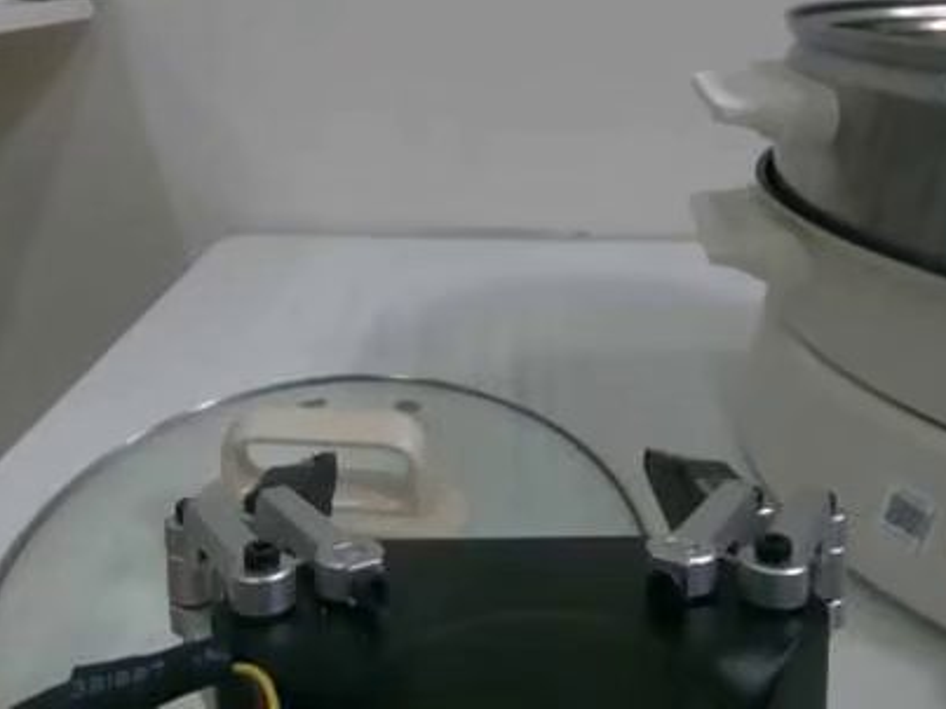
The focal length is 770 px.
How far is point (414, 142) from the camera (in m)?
0.68
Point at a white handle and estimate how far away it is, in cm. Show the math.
Pixel: (761, 97)
Edges: (705, 102), (836, 102)
Size in pixels = 836 - 705 = 131 px
Physical size ≈ 4.7 cm
Depth = focal length · physical size / size in pixels = 770 · 4.7 / 131 = 27.6 cm
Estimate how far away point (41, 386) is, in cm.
81.7
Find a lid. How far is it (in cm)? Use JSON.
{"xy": [475, 475], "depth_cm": 38.9}
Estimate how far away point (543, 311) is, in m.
0.57
